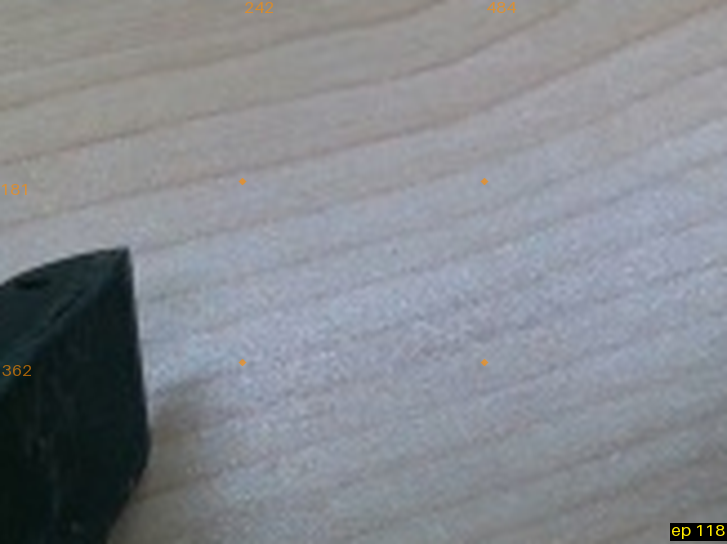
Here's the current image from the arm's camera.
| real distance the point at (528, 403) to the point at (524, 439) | 0.4 cm |
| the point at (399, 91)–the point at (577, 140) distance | 2.4 cm |
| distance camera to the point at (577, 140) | 12.0 cm |
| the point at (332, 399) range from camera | 10.7 cm |
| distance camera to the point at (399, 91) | 12.5 cm |
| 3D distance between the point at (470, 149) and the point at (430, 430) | 3.7 cm |
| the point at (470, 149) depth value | 12.0 cm |
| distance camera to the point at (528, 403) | 10.5 cm |
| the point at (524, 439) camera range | 10.3 cm |
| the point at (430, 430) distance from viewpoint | 10.4 cm |
